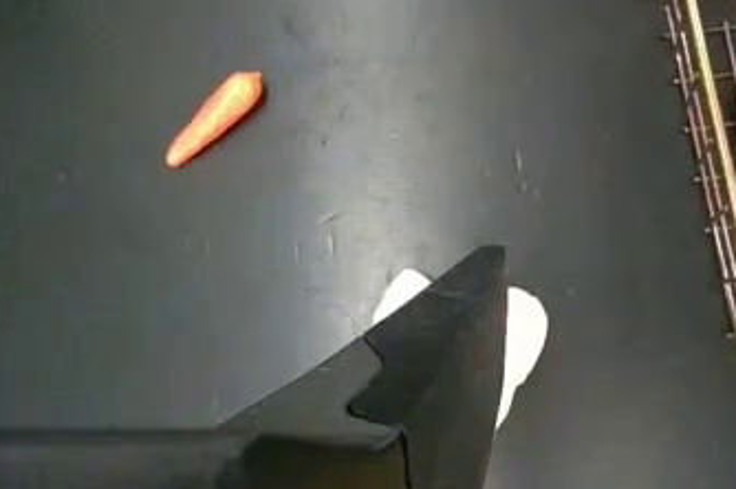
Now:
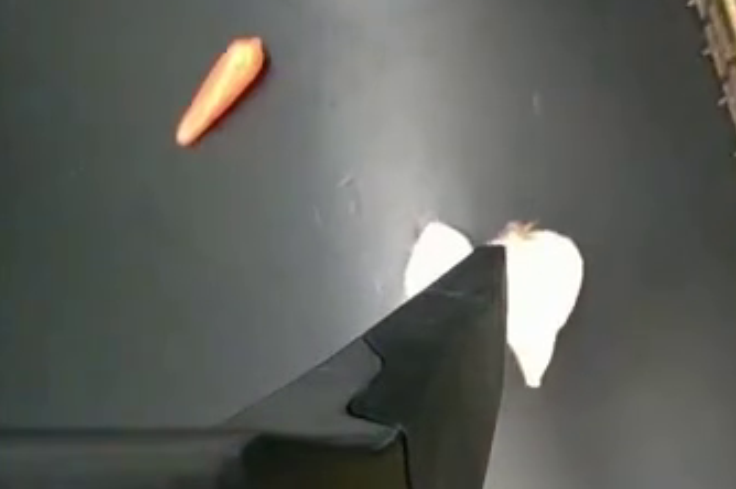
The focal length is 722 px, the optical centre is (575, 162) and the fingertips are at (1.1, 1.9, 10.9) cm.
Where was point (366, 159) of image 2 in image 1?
[351, 198]
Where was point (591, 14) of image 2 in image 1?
[581, 81]
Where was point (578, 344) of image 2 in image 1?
[541, 397]
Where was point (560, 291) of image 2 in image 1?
[525, 348]
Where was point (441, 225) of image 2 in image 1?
[415, 272]
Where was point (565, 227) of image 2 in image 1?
[536, 284]
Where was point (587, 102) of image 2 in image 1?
[569, 165]
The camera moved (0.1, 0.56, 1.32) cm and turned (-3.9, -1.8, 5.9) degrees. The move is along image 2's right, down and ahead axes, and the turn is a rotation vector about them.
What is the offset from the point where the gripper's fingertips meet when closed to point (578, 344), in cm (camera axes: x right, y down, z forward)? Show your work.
In image 1: (541, 397)
Lens distortion: small
With the camera's turn undone = (541, 397) rotated by (3.9, 1.8, -5.9) degrees = (585, 345)
Disparity in x = 585 - 578 = 7 px, too small to triangulate
Depth ~ 31.9 cm
Right of the camera = (x - centre x) * depth / focal length = (578 - 575) * 31.9 / 722 = 0.1 cm
Down from the camera = (y - centre y) * depth / focal length = (344 - 162) * 31.9 / 722 = 8.0 cm
From the fingertips = (right, down, depth) - fingertips = (0.1, 8.0, 31.9) - (1.1, 1.9, 10.9) = (-1.0, 6.1, 21.0) cm
Between the fingers? no
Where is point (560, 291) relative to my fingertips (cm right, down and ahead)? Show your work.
In image 1: (525, 348)
Lens distortion: small
With the camera's turn undone = (525, 348) rotated by (3.9, 1.8, -5.9) degrees = (565, 299)
Disparity in y = 299 - 291 = 8 px, too small to triangulate
Depth ~ 28.6 cm
Right of the camera = (x - centre x) * depth / focal length = (560 - 575) * 28.6 / 722 = -0.6 cm
Down from the camera = (y - centre y) * depth / focal length = (291 - 162) * 28.6 / 722 = 5.1 cm
From the fingertips = (right, down, depth) - fingertips = (-0.6, 5.1, 28.6) - (1.1, 1.9, 10.9) = (-1.7, 3.2, 17.7) cm
Between the fingers? no
